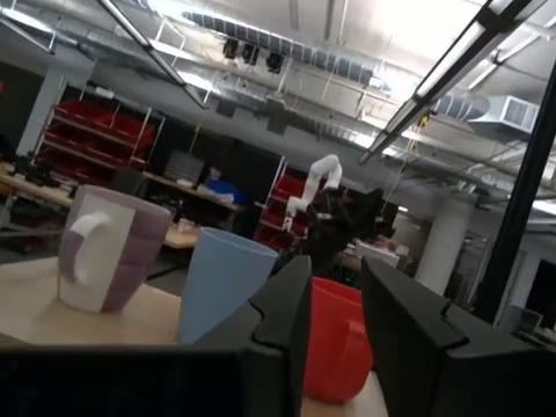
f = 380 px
estimated 3D distance, point (71, 111) to point (322, 181): 12 feet
est. distance point (134, 59) to point (121, 130): 3 feet
depth of point (134, 59): 17 feet
depth to point (71, 111): 16 feet
camera range to point (121, 130): 16 feet
point (200, 137) to point (422, 231) straight line: 10 feet
point (422, 231) depth (from camera): 16 feet
